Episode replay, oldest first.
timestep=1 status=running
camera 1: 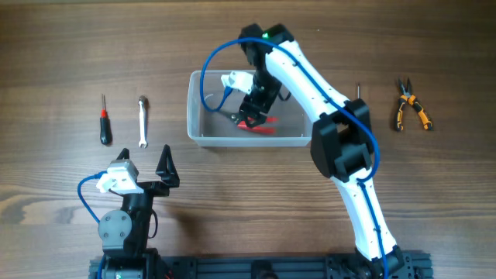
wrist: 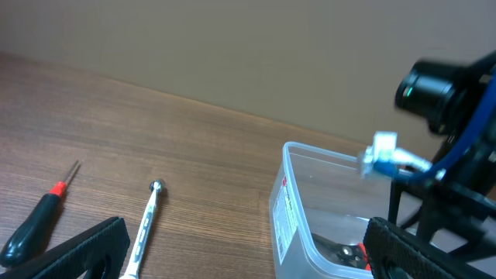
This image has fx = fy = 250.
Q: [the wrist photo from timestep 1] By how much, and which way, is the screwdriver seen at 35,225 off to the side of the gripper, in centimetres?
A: left by 19.9
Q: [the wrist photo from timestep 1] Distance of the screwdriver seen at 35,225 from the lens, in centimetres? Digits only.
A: 23.2
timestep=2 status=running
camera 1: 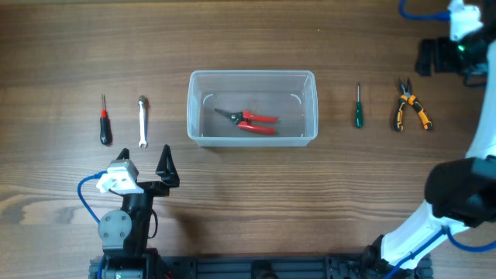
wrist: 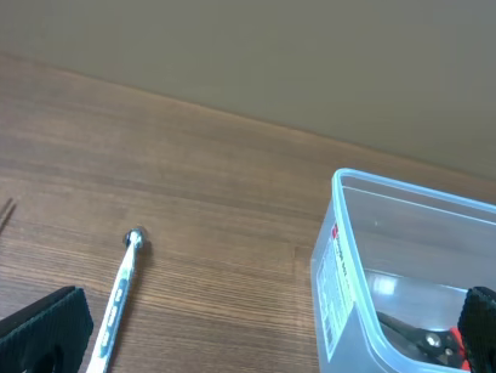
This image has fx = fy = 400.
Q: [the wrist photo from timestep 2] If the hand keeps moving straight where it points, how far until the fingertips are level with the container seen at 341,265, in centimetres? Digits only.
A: 13.6
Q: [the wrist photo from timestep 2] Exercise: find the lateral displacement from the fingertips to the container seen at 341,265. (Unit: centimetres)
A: right by 4.2
